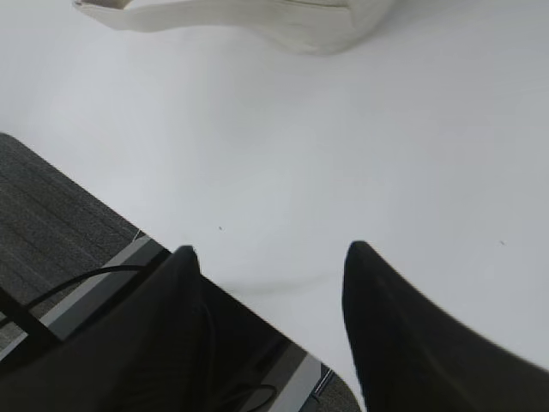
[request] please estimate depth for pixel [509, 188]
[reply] 25.6 cm
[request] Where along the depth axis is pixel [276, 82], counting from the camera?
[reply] 28.4 cm
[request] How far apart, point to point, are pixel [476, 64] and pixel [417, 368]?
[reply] 23.5 cm
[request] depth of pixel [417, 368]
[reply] 6.7 cm
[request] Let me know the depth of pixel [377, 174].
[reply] 27.3 cm
